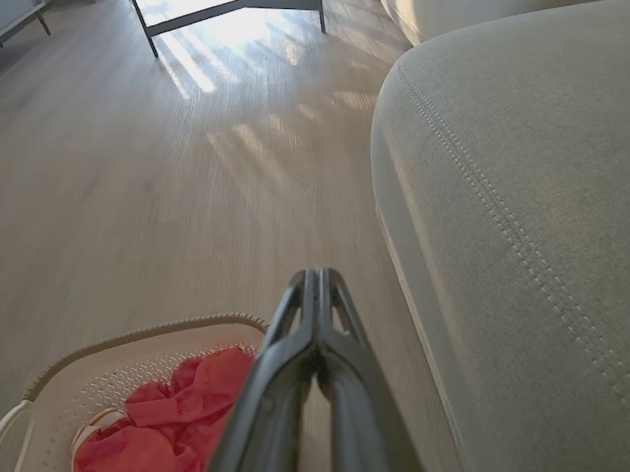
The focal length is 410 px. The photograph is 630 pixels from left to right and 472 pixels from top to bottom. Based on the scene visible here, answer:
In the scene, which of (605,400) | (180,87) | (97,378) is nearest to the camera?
(605,400)

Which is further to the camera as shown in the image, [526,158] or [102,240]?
[102,240]

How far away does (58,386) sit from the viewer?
18.01 inches

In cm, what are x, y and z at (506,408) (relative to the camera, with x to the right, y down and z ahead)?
(12.1, 10.9, 26.1)

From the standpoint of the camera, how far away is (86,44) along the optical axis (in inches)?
77.46

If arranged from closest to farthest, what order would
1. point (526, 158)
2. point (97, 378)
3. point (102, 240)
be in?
point (526, 158), point (97, 378), point (102, 240)

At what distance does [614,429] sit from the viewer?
7.56 inches

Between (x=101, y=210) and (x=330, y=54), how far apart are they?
0.871m

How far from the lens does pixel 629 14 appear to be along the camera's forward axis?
0.360m

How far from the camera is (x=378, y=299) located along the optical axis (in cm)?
63.1

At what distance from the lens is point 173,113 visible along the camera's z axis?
4.036 feet

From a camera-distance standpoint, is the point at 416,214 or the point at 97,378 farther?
the point at 97,378

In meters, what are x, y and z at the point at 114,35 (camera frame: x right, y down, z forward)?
(-1.030, -1.032, 2.010)

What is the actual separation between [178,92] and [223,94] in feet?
0.604

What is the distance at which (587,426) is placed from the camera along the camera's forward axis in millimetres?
206

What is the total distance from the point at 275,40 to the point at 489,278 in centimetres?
150.4

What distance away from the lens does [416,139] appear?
1.255ft

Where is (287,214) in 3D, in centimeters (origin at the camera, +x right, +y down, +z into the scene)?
(-5.5, -4.3, 81.4)

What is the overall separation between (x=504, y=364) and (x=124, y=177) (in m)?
0.997

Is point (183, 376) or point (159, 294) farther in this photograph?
point (159, 294)

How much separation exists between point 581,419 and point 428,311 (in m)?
0.178

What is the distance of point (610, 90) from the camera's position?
0.940ft

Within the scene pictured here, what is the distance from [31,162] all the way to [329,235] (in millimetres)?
982
